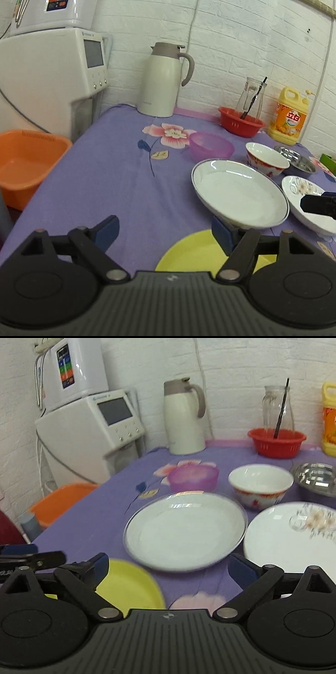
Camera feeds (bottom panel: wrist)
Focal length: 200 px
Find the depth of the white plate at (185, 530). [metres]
The white plate at (185, 530) sits about 0.299 m away.
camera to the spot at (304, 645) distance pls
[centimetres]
It's about 3.4 cm away.
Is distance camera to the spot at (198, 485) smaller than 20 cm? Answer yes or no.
No
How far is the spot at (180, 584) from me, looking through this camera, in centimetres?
It's 22.6 cm away.
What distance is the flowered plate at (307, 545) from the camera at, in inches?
8.8 in, roughly.
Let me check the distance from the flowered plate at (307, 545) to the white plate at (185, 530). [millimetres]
Estimated: 181 mm.
